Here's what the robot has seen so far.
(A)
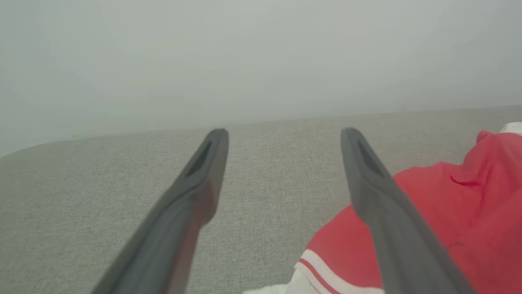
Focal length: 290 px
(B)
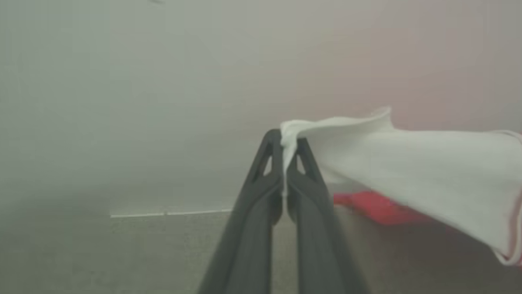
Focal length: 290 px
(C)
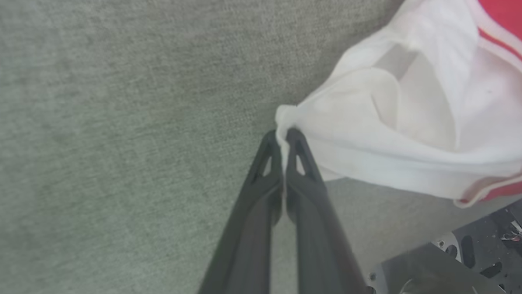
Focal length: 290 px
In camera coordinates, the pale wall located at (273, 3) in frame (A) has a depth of 519 mm.
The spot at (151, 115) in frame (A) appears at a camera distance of 638 mm.
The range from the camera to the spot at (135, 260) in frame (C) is 122 mm.
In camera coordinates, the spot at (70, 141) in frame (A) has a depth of 451 mm.
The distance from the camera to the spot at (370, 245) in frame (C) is 151 mm.
